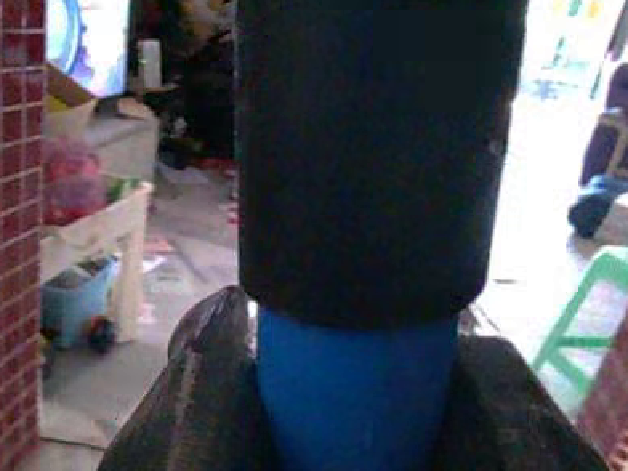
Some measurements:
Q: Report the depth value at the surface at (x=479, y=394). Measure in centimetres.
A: 6.8 centimeters.
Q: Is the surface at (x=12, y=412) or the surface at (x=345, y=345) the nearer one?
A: The surface at (x=345, y=345).
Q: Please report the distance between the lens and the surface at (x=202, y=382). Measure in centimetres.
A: 6.4 centimeters.
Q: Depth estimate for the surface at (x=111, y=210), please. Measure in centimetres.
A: 122.6 centimeters.
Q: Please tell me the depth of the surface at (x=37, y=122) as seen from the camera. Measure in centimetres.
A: 88.9 centimeters.
